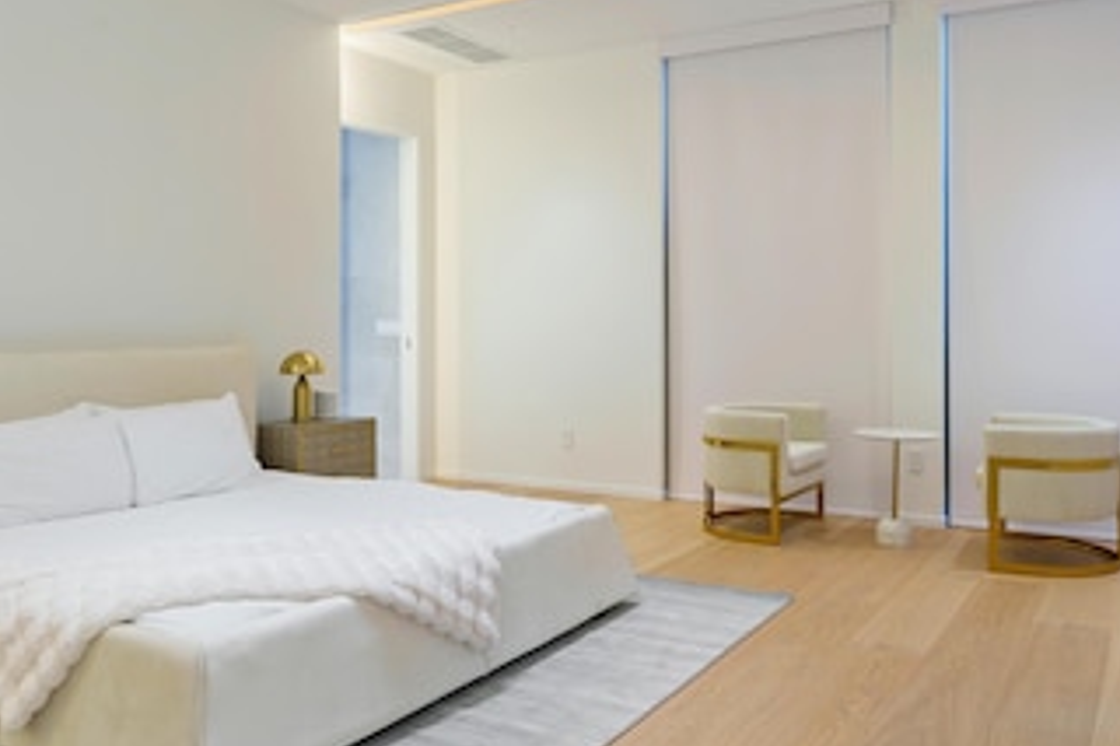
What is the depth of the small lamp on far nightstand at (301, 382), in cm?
513.3
